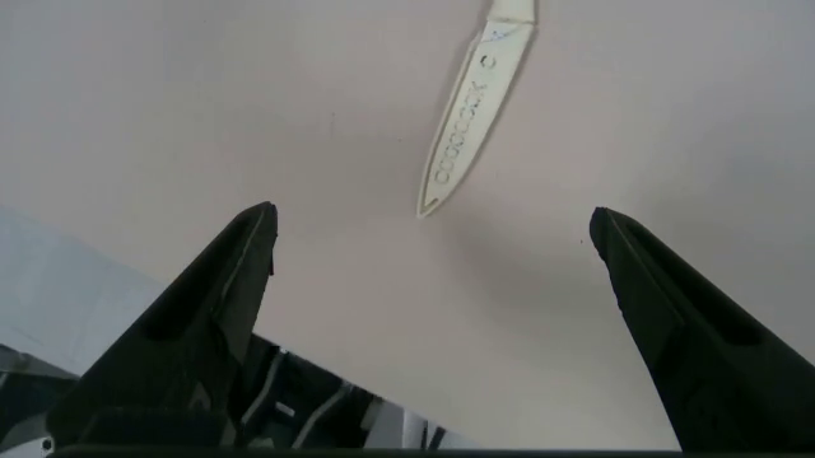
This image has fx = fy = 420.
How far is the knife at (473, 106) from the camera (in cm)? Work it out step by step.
Physical span ≈ 2.6 cm
Opposite edges: (450, 96), (496, 116)
Span in the image = √((496 − 450)² + (116 − 96)²) = 50 px
Distance = focal length × physical span / span in the image = 420 × 2.6 / 50 = 21.8 cm
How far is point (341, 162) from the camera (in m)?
0.225
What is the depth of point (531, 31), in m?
0.209
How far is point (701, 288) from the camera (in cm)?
8.7
